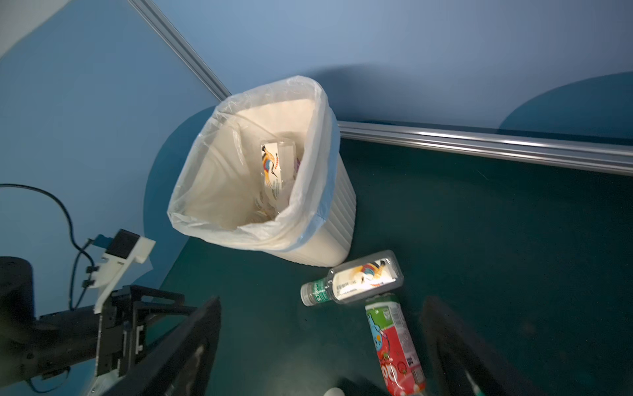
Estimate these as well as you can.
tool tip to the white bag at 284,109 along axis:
34.6 centimetres
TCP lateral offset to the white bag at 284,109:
Left 5.9 centimetres
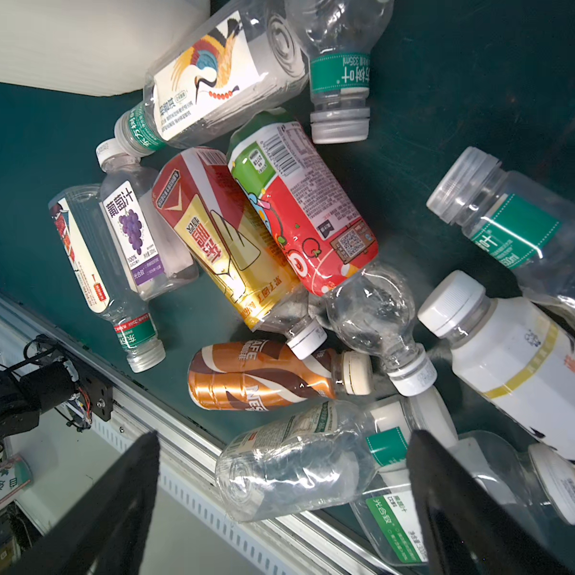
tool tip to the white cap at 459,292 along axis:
10.7 centimetres
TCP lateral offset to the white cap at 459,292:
Right 10.9 centimetres
